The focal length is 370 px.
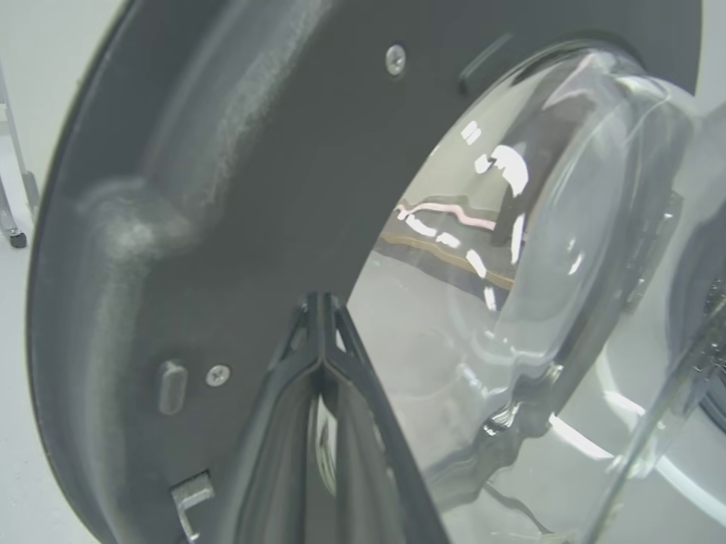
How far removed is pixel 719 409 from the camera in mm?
396

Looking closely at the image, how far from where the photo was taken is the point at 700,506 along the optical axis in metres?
0.411

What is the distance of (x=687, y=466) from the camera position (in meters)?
0.423

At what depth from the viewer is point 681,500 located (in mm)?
421

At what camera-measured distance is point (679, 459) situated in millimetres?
426

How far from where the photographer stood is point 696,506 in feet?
1.357

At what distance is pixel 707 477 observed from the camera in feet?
1.355
